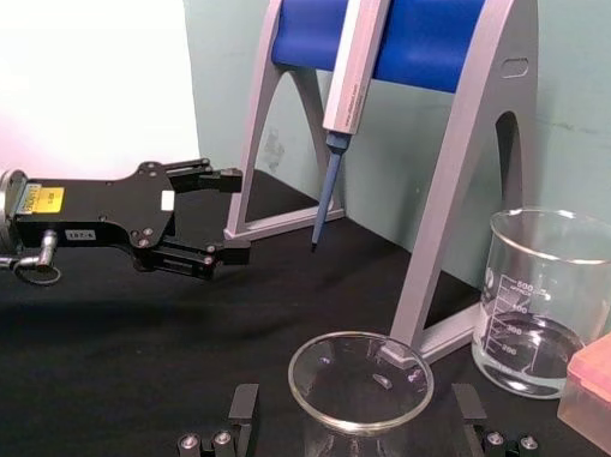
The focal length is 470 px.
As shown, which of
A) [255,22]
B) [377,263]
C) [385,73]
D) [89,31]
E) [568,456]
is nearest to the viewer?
[568,456]

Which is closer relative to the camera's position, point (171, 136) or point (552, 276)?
point (552, 276)

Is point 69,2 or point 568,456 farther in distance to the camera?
point 69,2

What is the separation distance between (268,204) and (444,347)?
38.3cm

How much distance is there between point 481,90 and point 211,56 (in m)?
0.733

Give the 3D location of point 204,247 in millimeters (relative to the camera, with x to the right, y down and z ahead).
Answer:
(-67, 13, 319)

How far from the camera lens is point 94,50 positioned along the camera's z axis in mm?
939

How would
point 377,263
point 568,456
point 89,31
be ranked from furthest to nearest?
point 89,31 → point 377,263 → point 568,456

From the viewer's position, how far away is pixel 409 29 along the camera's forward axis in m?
0.352

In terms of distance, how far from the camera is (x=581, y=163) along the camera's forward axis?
359 mm

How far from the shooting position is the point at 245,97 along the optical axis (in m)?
0.837

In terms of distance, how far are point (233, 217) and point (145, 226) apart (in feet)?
0.799

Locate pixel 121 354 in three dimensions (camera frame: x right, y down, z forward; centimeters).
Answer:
(-14.6, 10.1, 38.0)

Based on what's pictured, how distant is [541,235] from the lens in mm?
359

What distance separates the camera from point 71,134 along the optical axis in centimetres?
97.4

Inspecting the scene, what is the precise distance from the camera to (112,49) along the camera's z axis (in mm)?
953

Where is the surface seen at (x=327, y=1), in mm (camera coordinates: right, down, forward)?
(20, -204, 432)

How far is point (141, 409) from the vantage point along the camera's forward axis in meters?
0.325

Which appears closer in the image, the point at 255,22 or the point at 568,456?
the point at 568,456

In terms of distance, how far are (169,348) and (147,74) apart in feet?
2.519

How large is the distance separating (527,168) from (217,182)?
0.240m

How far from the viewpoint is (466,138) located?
304mm

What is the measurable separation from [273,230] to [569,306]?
14.34 inches
